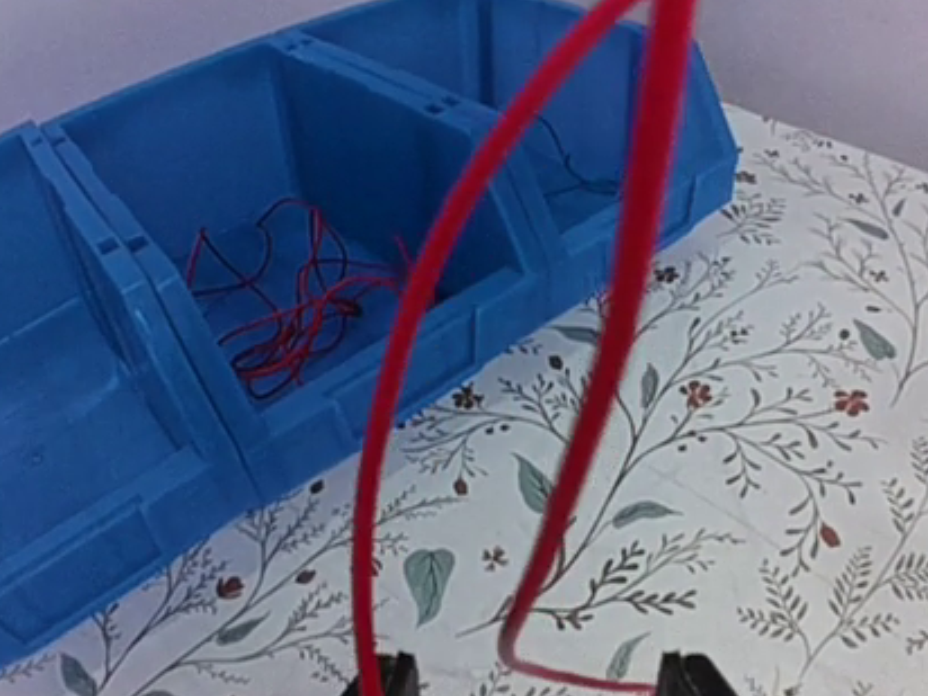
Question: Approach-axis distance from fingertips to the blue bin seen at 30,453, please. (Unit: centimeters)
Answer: Around 18.3 centimeters.

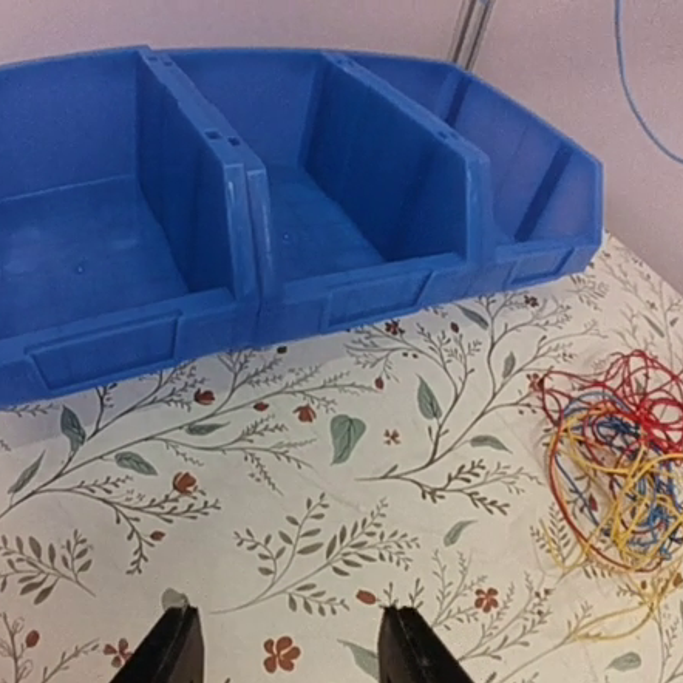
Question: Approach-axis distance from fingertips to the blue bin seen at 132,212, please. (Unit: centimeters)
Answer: Around 32.1 centimeters.

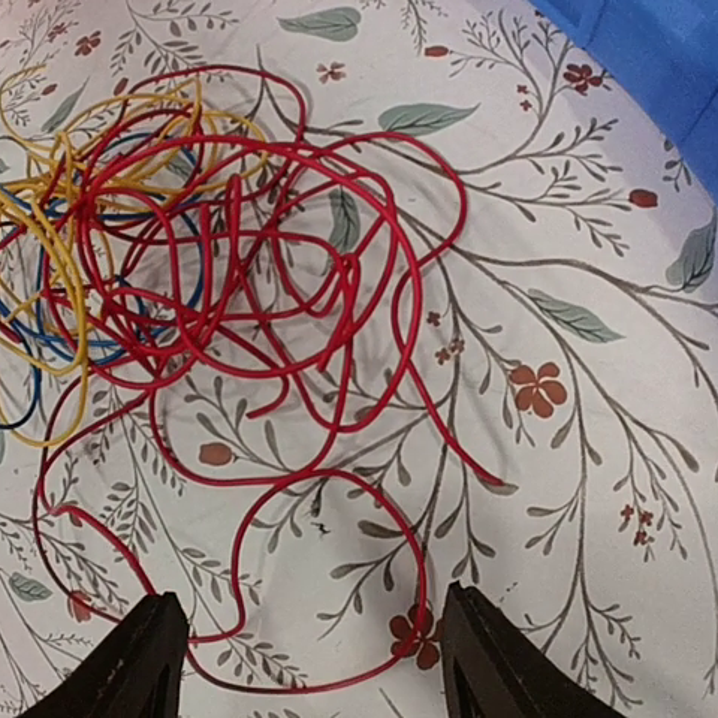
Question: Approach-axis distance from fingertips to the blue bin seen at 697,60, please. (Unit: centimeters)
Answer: Around 3.3 centimeters.

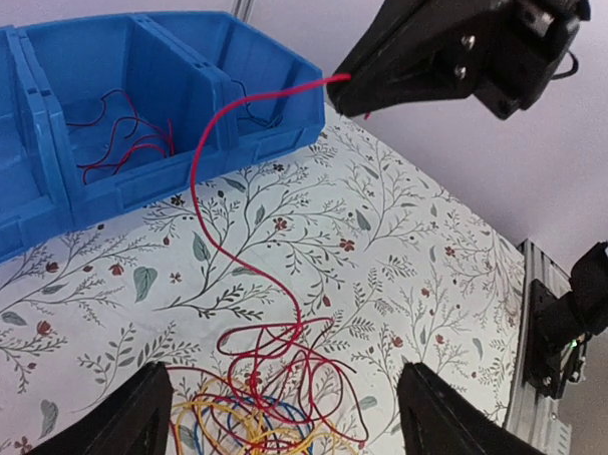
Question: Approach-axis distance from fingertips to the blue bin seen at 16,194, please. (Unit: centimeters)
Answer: Around 16.9 centimeters.

